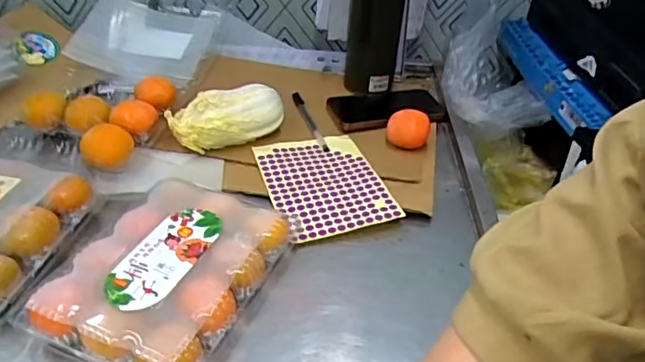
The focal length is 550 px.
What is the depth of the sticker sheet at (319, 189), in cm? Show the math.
Edges: (252, 147), (404, 216)
Actual span parallel to the image plane ≈ 20.1 cm
Apparent span = √((404 - 252)² + (216 - 147)²) = 167 px
Depth = focal length × actual span / apparent span = 550 × 20.1 / 167 = 66.2 cm
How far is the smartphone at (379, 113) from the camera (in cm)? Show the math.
Edges: (330, 116), (442, 105)
Actual span parallel to the image plane ≈ 16.2 cm
Apparent span = √((442 - 330)² + (116 - 105)²) = 113 px
Depth = focal length × actual span / apparent span = 550 × 16.2 / 113 = 78.8 cm
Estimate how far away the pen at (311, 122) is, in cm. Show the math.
Edges: (293, 92), (327, 152)
Actual span parallel to the image plane ≈ 9.5 cm
Apparent span = √((327 - 293)² + (152 - 92)²) = 69 px
Depth = focal length × actual span / apparent span = 550 × 9.5 / 69 = 75.7 cm
